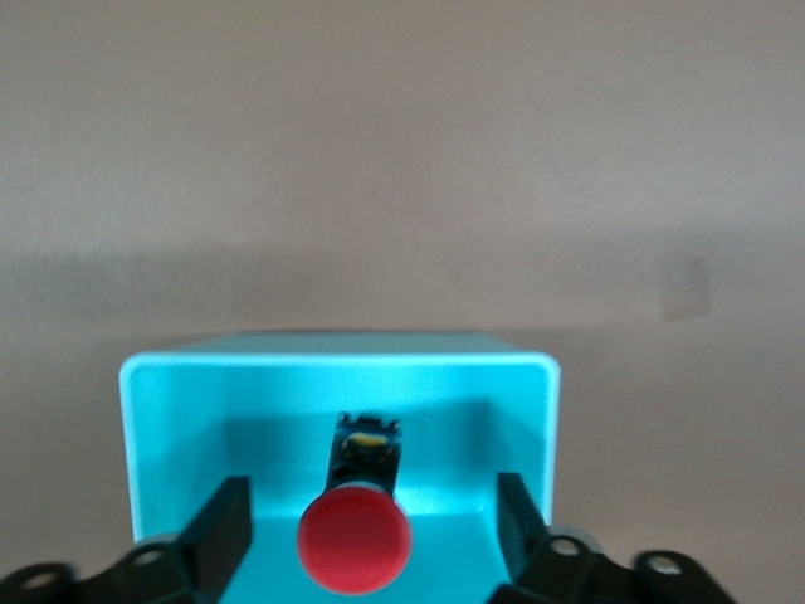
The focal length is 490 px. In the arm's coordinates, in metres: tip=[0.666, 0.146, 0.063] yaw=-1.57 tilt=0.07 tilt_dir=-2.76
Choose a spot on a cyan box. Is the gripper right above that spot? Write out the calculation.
Cyan box: at (340, 359)
Where the gripper would land: (375, 491)
Error right in the image: about -0.011 m
Error up in the image: about 0.043 m
Image right, in the arm's axes = (cos(yaw), sin(yaw)) = (cos(-1.57), sin(-1.57)) = (0.001, -1.000)
Image up, in the arm's axes = (-sin(yaw), cos(yaw)) = (1.000, 0.001)
Move = error right * image right + error up * image up = -0.011 * (0.001, -1.000) + 0.043 * (1.000, 0.001) = (0.043, 0.011) m
New position = tip + move = (0.666, 0.146) + (0.043, 0.011) = (0.709, 0.157) m
Distance to move = sqrt(0.043^2 + 0.011^2) = 0.044 m
Lined up (within 0.02 m)? 0.044 >= 0.02, so no
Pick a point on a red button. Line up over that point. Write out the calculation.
Red button: at (355, 544)
Where the gripper would land: (375, 491)
Error right in the image: about -0.006 m
Error up in the image: about -0.014 m
Image right, in the arm's axes = (cos(yaw), sin(yaw)) = (cos(-1.57), sin(-1.57)) = (0.001, -1.000)
Image up, in the arm's axes = (-sin(yaw), cos(yaw)) = (1.000, 0.001)
Move = error right * image right + error up * image up = -0.006 * (0.001, -1.000) + (-0.014) * (1.000, 0.001) = (-0.014, 0.006) m
New position = tip + move = (0.666, 0.146) + (-0.014, 0.006) = (0.652, 0.152) m
Distance to move = sqrt((-0.014)^2 + 0.006^2) = 0.015 m
Lined up before moving (within 0.02 m)? 0.015 < 0.02, so yes
